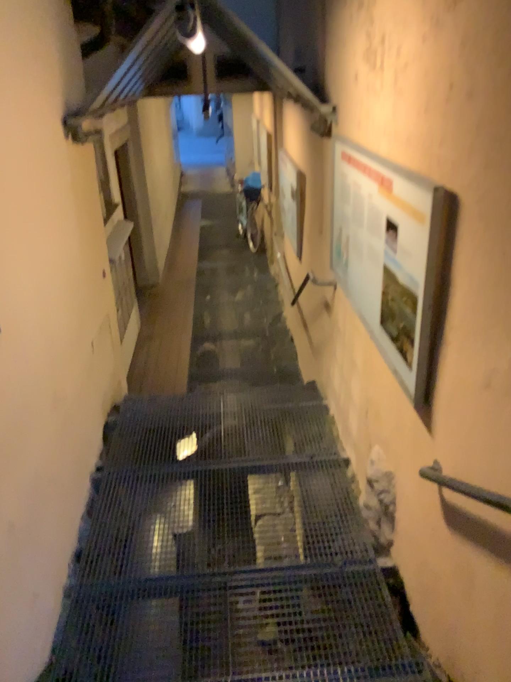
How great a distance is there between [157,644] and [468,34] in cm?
272

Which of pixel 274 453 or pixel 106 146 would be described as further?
pixel 106 146

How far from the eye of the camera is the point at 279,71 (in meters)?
4.11

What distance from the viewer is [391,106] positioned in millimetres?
2434

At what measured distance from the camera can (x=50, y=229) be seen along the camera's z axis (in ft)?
10.5

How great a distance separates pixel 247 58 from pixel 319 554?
341 centimetres

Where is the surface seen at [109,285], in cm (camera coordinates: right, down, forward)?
(-123, -41, 473)

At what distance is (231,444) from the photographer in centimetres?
397

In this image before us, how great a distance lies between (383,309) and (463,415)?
2.96 feet

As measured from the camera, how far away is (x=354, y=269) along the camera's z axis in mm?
3254

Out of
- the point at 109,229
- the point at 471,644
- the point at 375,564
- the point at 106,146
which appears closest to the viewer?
the point at 471,644

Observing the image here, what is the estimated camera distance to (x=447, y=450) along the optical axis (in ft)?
6.77

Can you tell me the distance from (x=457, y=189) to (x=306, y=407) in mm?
2711

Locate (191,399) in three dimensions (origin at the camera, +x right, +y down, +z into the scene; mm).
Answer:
(-510, 537, 4555)

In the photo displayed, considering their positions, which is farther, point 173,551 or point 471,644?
point 173,551

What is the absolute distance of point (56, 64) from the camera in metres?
3.40

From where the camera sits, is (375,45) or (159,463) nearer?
(375,45)

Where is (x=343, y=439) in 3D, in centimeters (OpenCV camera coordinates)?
(63, 75, 394)

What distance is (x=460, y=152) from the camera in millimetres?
1788

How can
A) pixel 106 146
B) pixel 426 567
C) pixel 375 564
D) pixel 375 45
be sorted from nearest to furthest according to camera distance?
pixel 426 567, pixel 375 45, pixel 375 564, pixel 106 146

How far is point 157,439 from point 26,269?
5.54 ft

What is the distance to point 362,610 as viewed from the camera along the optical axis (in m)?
2.69

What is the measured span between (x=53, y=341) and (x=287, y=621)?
1923mm
